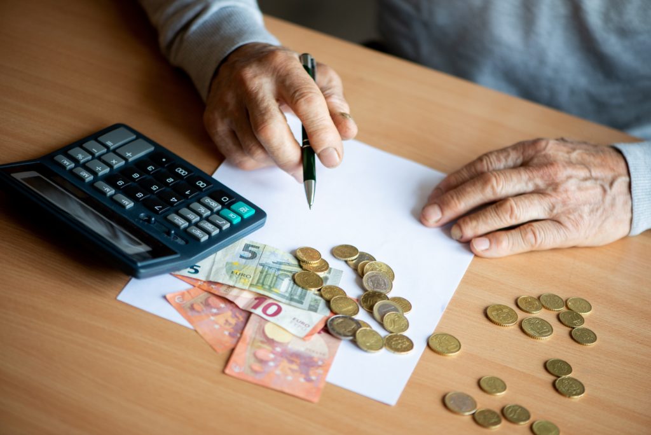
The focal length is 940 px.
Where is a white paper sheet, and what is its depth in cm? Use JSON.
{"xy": [362, 222], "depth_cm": 75.9}
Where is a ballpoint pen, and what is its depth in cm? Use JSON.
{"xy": [306, 141], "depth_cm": 75.6}
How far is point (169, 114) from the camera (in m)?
0.829
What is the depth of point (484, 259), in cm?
75.2
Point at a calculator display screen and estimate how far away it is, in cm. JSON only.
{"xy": [84, 215], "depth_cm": 67.2}
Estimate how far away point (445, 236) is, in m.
0.767
